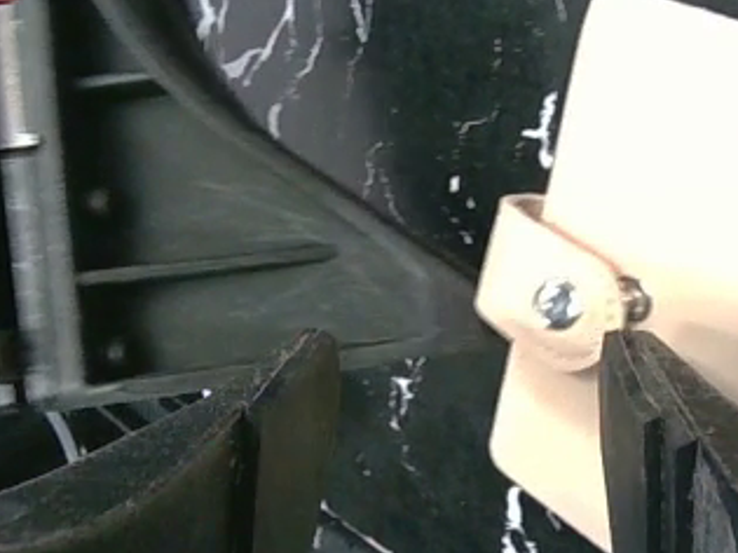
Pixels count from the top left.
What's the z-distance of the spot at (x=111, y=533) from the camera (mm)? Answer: 71 mm
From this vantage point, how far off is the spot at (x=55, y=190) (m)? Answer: 0.182 m
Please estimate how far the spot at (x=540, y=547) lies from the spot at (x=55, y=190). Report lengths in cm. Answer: 13.3 cm
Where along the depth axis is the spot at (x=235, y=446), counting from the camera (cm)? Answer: 9.7 cm
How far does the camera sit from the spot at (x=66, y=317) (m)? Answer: 0.182 m
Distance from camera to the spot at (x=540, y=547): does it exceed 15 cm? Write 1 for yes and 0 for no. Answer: 1
